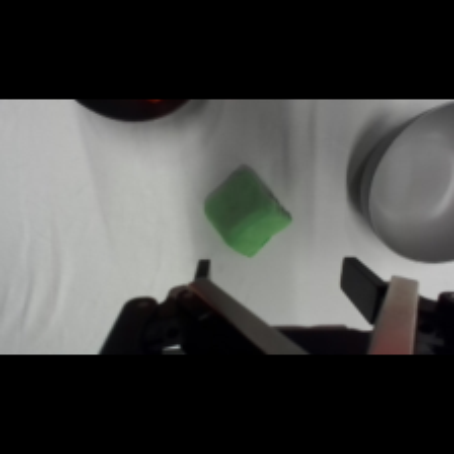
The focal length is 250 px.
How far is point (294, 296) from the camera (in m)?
0.37
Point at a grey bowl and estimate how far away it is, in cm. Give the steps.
Location: (410, 183)
Edges: (407, 124), (407, 256)
Apparent span = 256 − 124 = 132 px
Actual span ≈ 15.8 cm
Depth = focal length × actual span / apparent span = 250 × 15.8 / 132 = 29.9 cm
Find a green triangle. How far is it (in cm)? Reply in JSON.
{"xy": [246, 211], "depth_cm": 29.2}
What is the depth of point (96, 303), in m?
0.37
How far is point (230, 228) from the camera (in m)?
0.30
